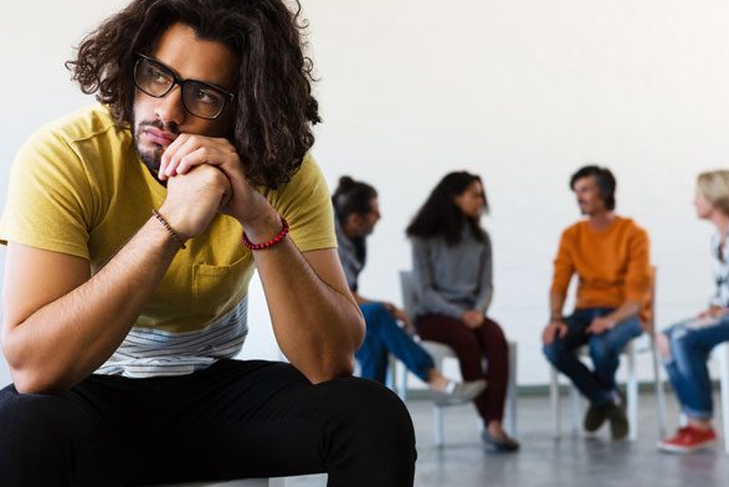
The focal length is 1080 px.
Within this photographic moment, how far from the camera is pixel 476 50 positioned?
6.22m

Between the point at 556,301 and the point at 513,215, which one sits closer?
the point at 556,301

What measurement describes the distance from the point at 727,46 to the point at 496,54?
1418mm

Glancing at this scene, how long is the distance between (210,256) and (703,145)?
538cm

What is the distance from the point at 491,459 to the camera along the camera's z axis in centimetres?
407

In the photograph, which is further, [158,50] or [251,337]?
[251,337]

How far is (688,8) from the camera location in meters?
6.39

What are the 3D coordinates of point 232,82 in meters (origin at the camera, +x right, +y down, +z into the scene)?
(-0.18, -0.22, 1.49)

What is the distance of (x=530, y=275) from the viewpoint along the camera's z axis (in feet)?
20.4

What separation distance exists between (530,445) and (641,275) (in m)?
0.91

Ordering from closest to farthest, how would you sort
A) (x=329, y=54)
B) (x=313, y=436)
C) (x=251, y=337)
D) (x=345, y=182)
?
(x=313, y=436) < (x=251, y=337) < (x=345, y=182) < (x=329, y=54)

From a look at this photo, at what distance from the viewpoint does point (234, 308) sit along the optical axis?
1608mm

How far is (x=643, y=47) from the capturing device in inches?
250

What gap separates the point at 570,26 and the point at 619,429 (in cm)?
270

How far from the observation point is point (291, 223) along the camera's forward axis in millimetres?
1592

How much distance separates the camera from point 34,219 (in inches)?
53.2

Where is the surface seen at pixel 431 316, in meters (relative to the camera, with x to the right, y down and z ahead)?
(0.28, 0.31, 4.57)

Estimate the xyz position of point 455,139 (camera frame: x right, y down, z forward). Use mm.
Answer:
(517, -592, 6162)

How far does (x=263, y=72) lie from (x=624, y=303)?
3.48 metres

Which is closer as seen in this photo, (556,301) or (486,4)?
(556,301)

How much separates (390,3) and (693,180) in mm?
2051

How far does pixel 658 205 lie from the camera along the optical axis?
6333mm

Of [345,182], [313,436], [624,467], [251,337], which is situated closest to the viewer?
[313,436]
